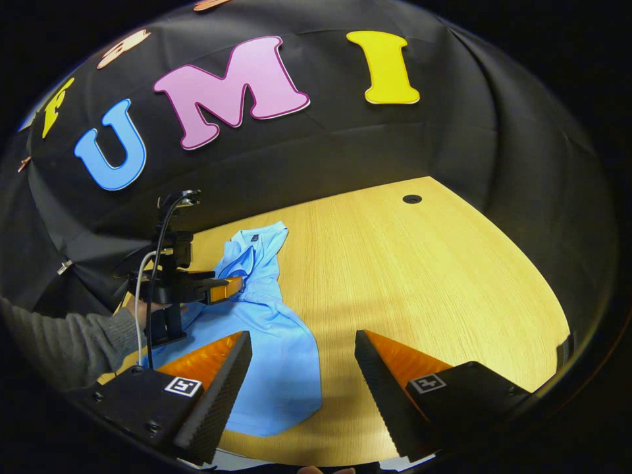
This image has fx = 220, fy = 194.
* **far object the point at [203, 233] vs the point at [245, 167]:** The point at [203, 233]
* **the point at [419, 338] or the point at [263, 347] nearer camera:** The point at [419, 338]
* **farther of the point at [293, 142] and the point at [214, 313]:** The point at [293, 142]
